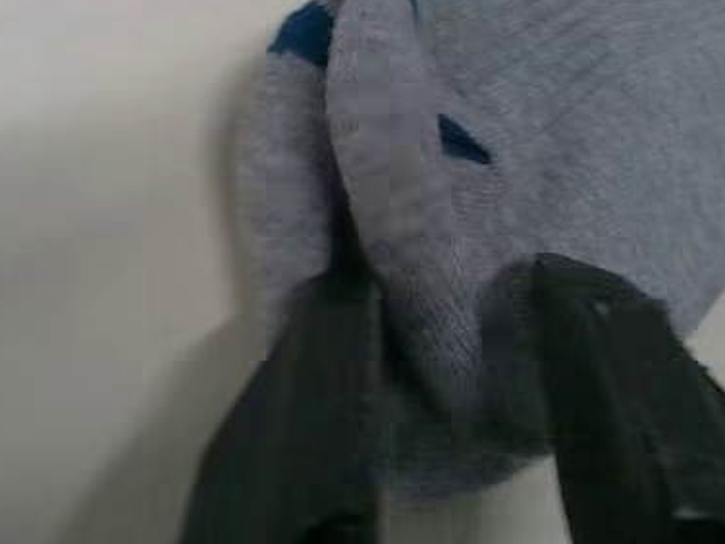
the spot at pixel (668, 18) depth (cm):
14.1
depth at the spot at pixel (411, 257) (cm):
9.0
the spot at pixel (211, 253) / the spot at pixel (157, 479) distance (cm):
2.8
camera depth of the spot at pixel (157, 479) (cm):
9.3
